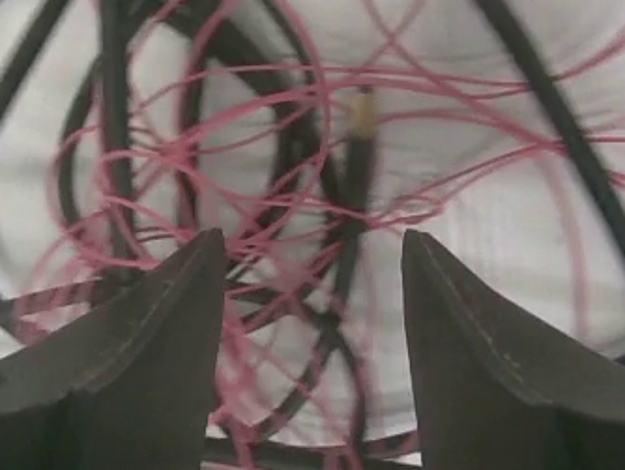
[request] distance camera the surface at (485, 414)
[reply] ~8.2 centimeters
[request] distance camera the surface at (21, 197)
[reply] ~25.2 centimeters
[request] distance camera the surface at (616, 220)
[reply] ~18.9 centimeters
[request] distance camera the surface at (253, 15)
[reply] ~20.0 centimeters
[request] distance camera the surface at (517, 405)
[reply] ~6.9 centimeters
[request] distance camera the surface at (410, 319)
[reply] ~14.2 centimeters
